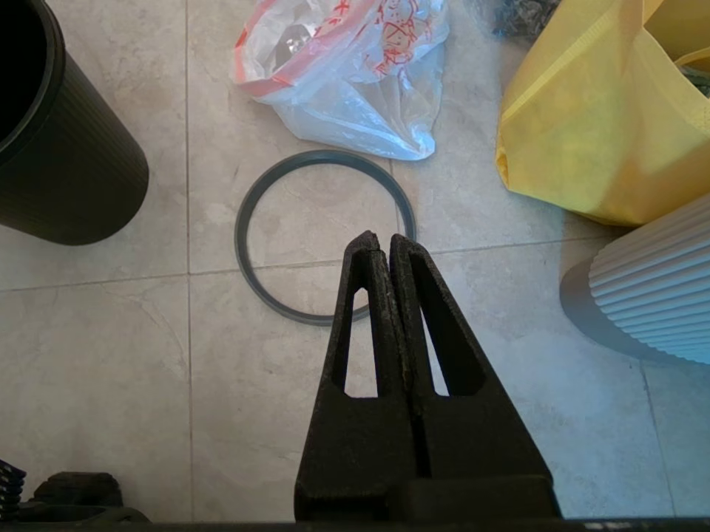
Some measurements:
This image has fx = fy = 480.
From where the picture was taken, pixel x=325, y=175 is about 70.3 cm away.
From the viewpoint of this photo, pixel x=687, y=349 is 51.2 cm away.
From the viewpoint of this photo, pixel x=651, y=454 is 61.6 cm away.
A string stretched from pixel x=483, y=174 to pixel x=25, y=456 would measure 74.4 cm.
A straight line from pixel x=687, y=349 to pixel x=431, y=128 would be 42.6 cm long.
